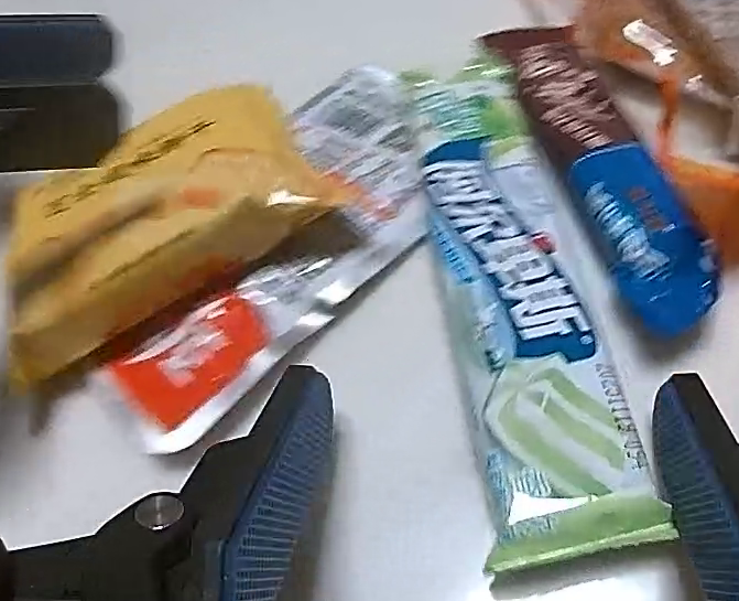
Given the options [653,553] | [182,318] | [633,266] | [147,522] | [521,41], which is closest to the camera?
[147,522]

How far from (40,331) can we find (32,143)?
4.3cm

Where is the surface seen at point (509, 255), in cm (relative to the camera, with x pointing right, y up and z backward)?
(2.9, 0.9, -13.9)

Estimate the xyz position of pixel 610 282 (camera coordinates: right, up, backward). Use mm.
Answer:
(53, 3, -143)

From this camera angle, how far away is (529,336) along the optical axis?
0.127 m

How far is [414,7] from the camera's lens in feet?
0.759

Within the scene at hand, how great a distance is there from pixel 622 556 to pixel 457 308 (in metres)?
0.059

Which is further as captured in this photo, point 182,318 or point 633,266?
point 182,318

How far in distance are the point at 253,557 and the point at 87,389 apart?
91mm

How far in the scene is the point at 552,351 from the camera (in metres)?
0.125

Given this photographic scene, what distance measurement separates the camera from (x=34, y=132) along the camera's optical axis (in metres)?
0.125

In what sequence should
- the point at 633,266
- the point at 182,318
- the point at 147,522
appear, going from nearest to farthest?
1. the point at 147,522
2. the point at 633,266
3. the point at 182,318

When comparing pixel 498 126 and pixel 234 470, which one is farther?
pixel 498 126

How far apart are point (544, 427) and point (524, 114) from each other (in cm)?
8.7

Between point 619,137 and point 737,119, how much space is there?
0.103 feet

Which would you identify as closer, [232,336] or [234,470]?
[234,470]

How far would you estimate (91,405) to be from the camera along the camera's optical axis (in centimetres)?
15.4

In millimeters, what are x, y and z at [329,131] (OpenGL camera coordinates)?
(-12, 48, -191)

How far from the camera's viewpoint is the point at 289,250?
16.2 cm

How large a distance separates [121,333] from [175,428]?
29mm

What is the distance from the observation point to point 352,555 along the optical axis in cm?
12.4

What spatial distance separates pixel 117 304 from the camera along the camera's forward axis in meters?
0.146

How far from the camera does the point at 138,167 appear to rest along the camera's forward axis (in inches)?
6.60
